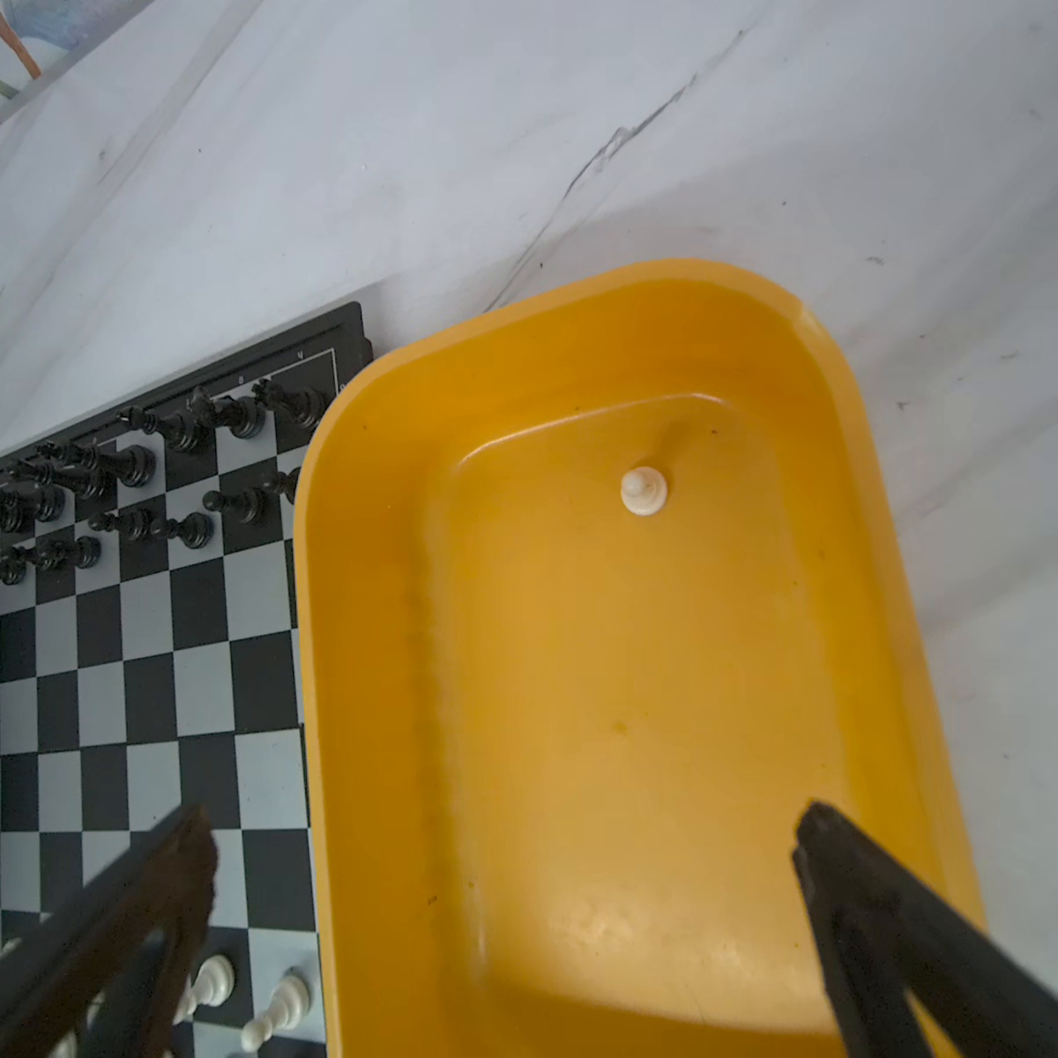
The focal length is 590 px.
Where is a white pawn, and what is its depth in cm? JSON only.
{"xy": [288, 1004], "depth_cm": 22.1}
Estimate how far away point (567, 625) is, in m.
0.214
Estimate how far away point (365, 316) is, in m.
0.273
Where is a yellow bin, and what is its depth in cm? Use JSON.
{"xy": [594, 685], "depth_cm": 20.8}
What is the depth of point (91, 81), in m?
0.387
